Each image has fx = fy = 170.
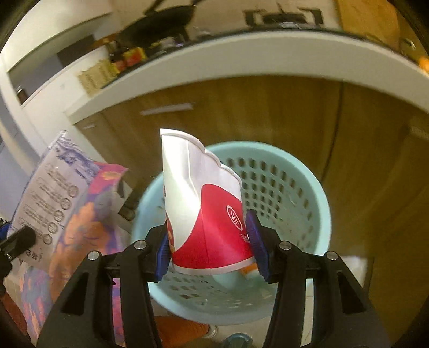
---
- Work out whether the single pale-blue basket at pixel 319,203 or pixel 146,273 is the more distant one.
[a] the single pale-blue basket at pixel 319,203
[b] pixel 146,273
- [a] the single pale-blue basket at pixel 319,203
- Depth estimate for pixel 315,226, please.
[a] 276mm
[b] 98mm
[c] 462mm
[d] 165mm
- [d] 165mm
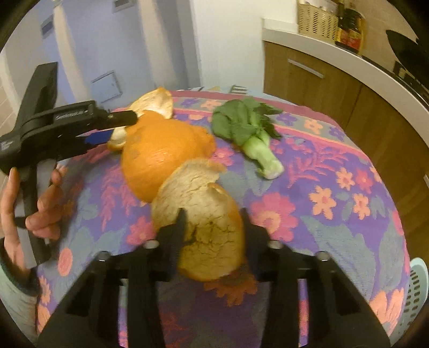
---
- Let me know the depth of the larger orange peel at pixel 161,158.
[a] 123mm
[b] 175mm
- [a] 123mm
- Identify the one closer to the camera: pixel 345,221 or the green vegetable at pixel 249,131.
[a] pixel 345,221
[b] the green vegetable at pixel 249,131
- [a] pixel 345,221
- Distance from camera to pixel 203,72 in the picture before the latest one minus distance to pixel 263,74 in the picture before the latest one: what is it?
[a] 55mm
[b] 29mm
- [b] 29mm
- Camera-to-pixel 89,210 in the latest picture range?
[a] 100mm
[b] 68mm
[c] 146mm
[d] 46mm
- [c] 146mm
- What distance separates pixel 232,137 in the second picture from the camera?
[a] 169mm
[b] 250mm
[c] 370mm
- [a] 169mm
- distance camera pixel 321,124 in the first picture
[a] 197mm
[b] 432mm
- [a] 197mm
